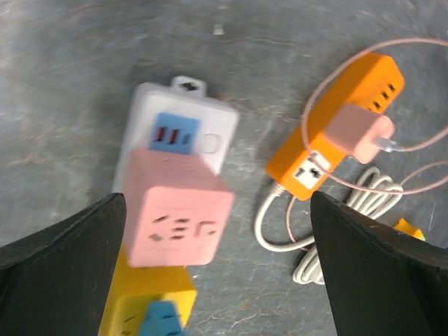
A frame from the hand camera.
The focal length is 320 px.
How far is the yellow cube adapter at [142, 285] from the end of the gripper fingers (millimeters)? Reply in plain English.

Distance from the claw tips to the yellow cube adapter at [142, 285] is estimated at 115 millimeters.

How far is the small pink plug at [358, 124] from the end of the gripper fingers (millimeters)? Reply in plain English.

Distance from the claw tips to the small pink plug at [358, 124] is estimated at 180 millimeters.

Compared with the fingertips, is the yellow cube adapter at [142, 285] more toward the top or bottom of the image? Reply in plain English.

The yellow cube adapter at [142, 285] is closer to the bottom edge than the fingertips.

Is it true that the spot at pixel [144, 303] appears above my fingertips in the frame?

No.

